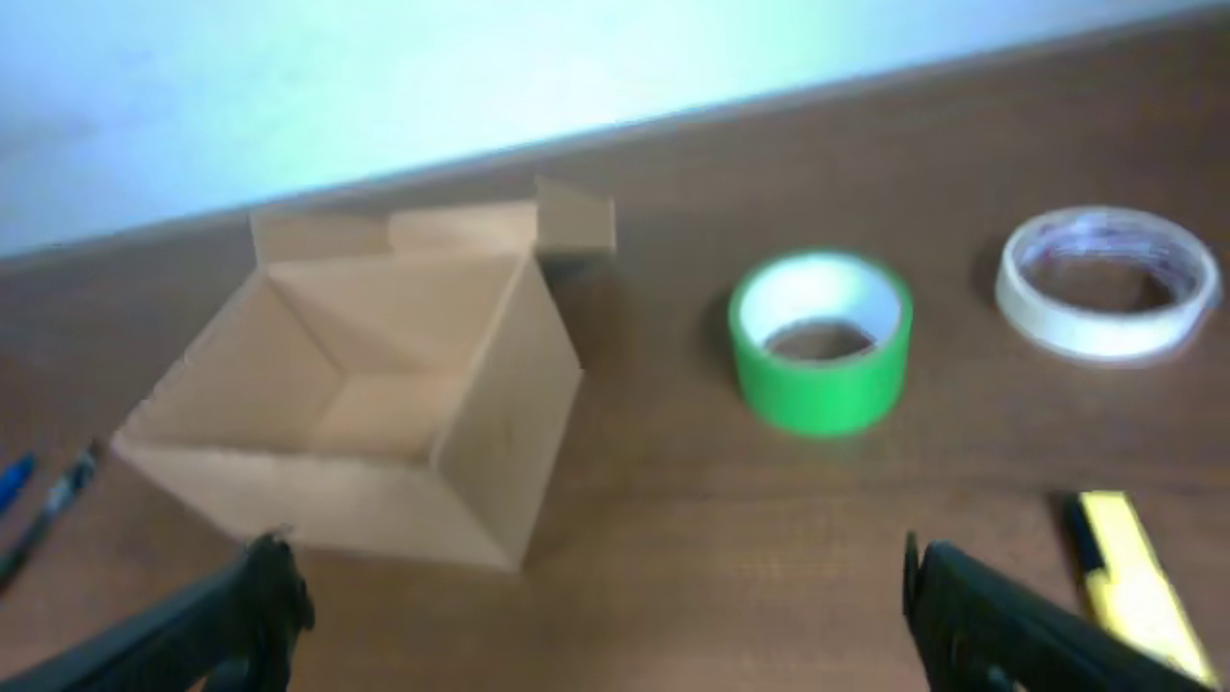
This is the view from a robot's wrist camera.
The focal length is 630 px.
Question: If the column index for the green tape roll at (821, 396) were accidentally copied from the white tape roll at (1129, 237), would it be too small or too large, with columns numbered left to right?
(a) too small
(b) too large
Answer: b

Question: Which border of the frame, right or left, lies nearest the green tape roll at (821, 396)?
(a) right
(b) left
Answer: a

